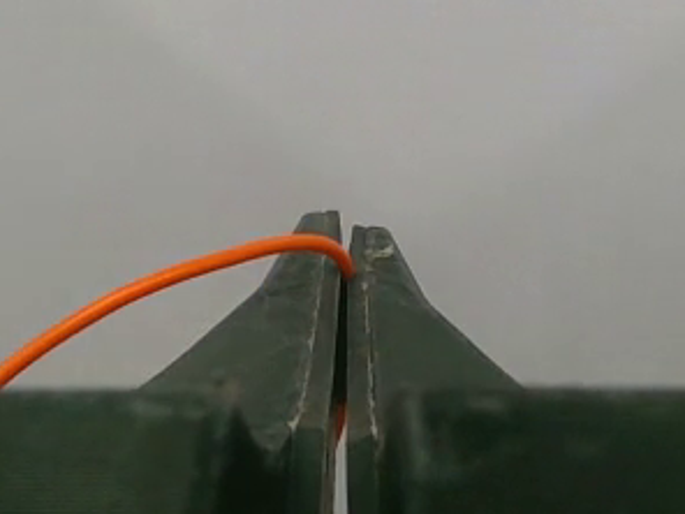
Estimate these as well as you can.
Where along the depth axis is the point at 663,5, counting from the camera? No need to be exact.

About 19 inches from the camera.

between the point at 355,285 and the point at 473,86 which is further from camera

Farther: the point at 473,86

Figure out whether the point at 602,40 or the point at 121,79 is nearer the camera.

The point at 602,40.

Quick one: depth of the point at 429,158? No need to be exact.

It's roughly 22 inches from the lens.

